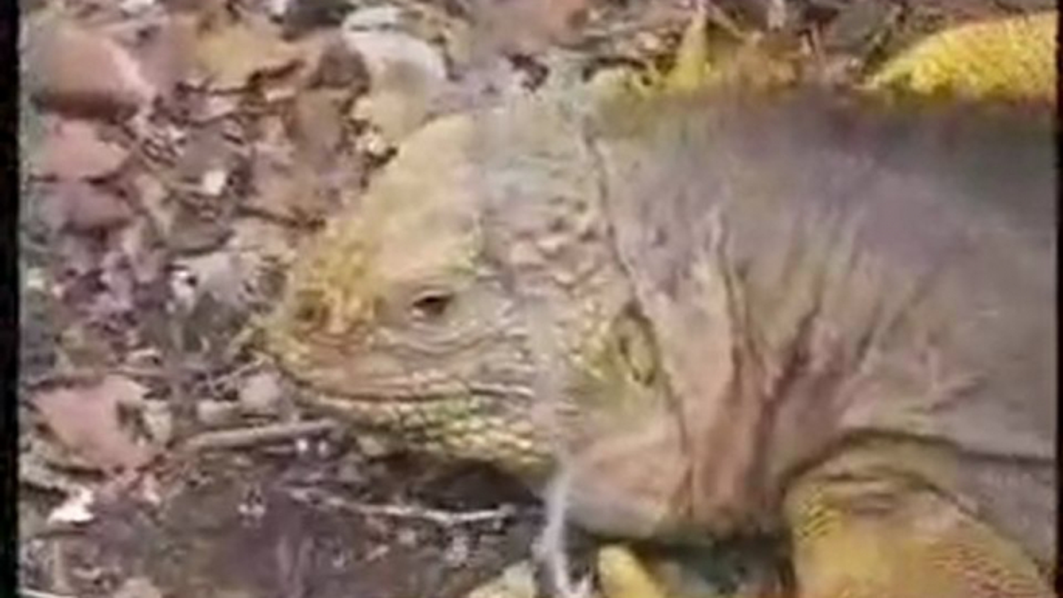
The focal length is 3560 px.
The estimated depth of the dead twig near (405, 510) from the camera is one hundred thirty-three centimetres.
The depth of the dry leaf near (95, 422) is one hundred thirty-seven centimetres.
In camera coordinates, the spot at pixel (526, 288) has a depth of one hundred thirty-two centimetres.
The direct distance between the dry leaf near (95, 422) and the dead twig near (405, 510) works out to thirteen centimetres.
